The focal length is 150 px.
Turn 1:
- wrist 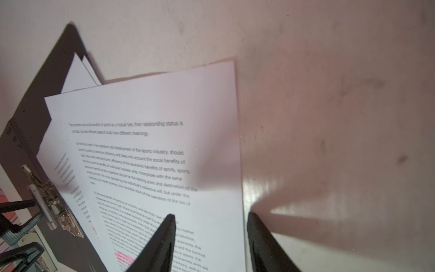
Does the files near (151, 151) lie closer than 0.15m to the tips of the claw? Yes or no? yes
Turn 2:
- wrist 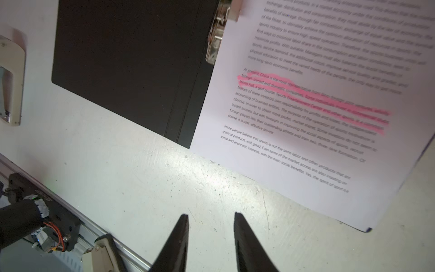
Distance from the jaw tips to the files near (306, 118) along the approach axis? roughly 0.089m
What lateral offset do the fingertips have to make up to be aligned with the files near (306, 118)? right by 0.104m
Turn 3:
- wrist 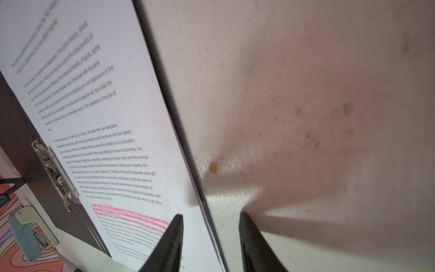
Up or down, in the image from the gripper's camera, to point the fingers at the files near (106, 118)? up
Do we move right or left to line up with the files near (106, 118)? left
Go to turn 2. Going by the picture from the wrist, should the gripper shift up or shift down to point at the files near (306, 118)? up
